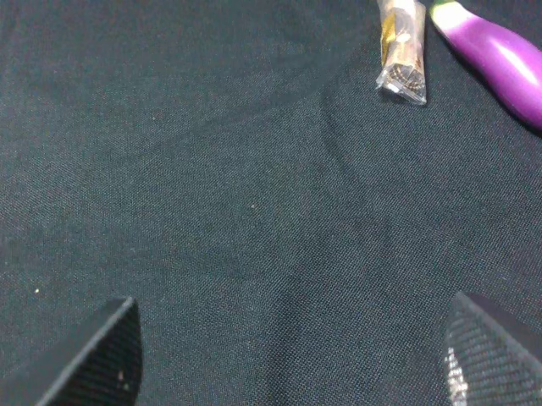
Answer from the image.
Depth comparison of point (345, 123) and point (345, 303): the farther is point (345, 123).
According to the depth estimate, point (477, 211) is 411 mm from the camera.
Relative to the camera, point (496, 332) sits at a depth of 100 mm.
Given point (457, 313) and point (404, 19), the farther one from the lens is point (404, 19).
